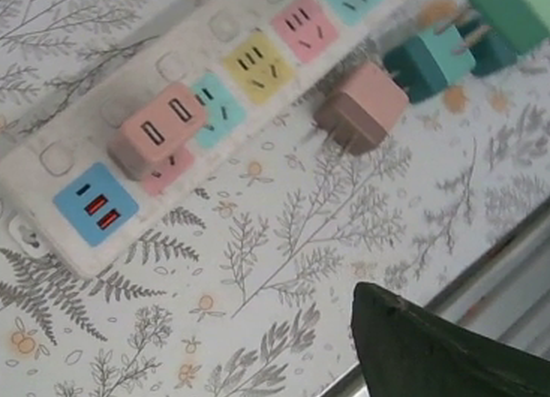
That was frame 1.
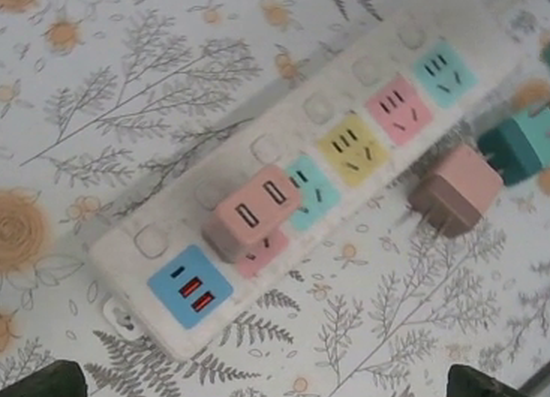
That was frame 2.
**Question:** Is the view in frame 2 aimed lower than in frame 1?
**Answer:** no

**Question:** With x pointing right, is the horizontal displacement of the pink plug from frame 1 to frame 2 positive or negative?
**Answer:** positive

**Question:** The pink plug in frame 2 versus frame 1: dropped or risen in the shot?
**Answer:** dropped

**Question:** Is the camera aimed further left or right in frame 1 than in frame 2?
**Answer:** right

